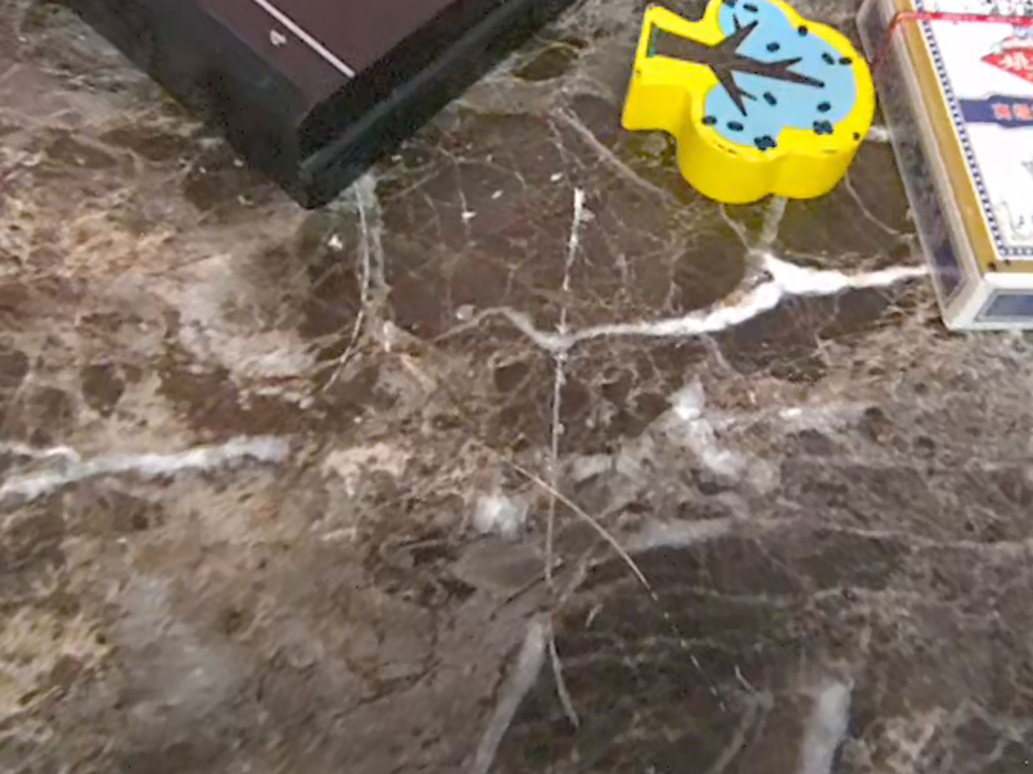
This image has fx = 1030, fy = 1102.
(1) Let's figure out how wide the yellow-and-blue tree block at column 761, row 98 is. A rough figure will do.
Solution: 5 centimeters
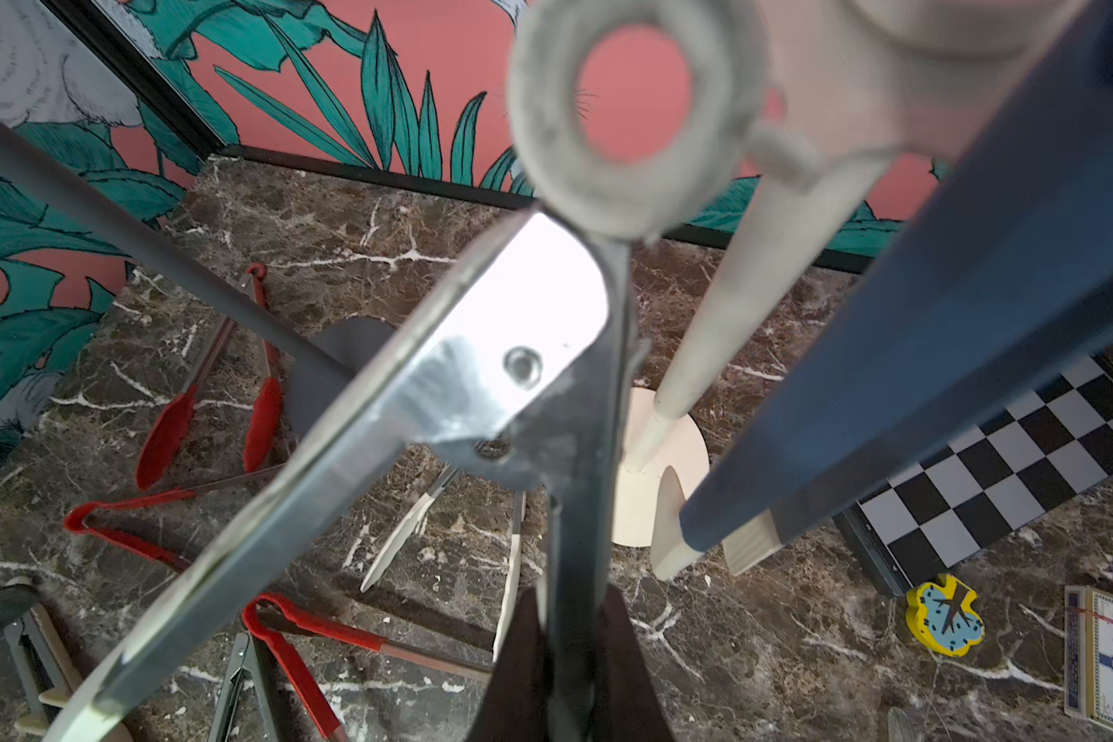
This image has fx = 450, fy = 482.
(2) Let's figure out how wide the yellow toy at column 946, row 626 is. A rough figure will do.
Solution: 5 centimeters
